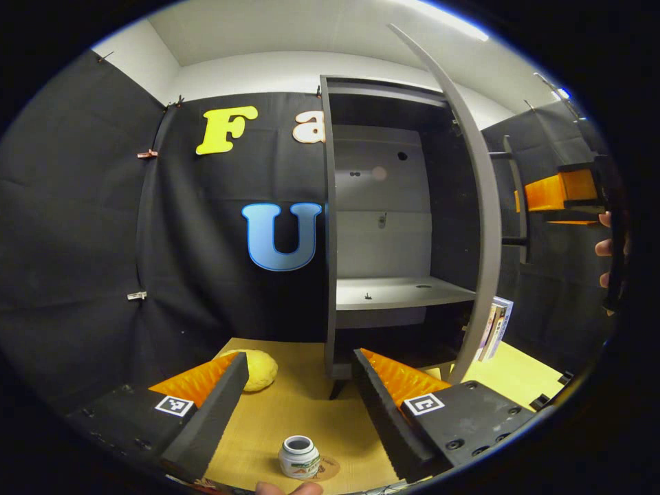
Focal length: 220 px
(1) Of the spot at 298,203 and the cabinet located at 389,227, which has the smaller depth? Format: JSON
Solution: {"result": "cabinet located at 389,227"}
(2) what depth is the wooden table located at 300,405 at
(in cm) Format: JSON
Solution: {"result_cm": 44.1}
(3) Would you say the spot at 446,119 lies more than 30 centimetres from where the camera is? Format: JSON
Solution: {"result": true}
(4) What's the depth of the spot at 295,131 in this frame? (in cm) Format: JSON
Solution: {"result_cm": 85.7}
(5) Which is farther away in this picture, the spot at 315,108 or the spot at 401,217? Format: JSON
Solution: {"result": "spot at 315,108"}
(6) I want to know how far the spot at 348,260 is from the camera. (in cm) Format: JSON
Solution: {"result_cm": 68.7}
